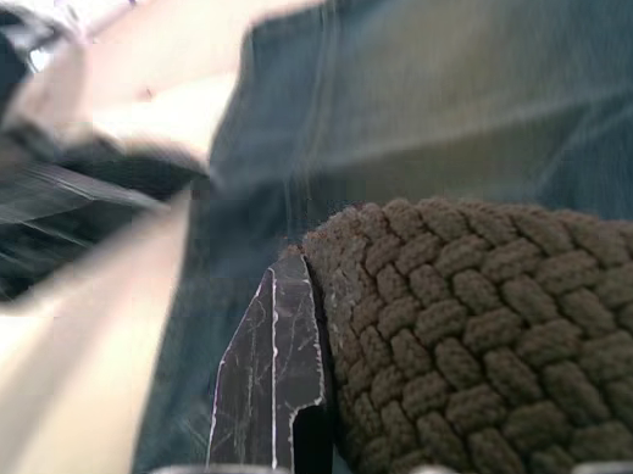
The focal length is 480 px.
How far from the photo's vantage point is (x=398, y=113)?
0.745 feet

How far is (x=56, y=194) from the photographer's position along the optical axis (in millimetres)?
137

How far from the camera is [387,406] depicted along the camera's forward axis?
0.064 metres

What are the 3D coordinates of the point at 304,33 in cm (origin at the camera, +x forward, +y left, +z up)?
(30.5, 0.8, 13.1)

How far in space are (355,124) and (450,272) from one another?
0.182 m

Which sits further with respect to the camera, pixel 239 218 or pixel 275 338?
pixel 239 218

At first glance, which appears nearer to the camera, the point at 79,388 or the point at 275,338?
the point at 275,338

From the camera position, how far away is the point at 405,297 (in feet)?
0.223

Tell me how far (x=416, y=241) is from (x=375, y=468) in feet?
0.102

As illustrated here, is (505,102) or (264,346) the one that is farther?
(505,102)

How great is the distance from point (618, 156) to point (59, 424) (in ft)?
0.916

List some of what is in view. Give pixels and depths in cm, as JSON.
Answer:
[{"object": "braided belt", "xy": [483, 343], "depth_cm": 6.2}]

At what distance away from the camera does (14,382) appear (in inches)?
11.35

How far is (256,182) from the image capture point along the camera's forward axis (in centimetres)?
25.6

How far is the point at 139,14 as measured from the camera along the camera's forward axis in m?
0.526

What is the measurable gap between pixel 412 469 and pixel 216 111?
299 millimetres

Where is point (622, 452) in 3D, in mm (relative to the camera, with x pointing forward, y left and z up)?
(57, -34, -24)

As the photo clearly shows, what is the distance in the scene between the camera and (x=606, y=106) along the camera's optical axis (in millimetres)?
171
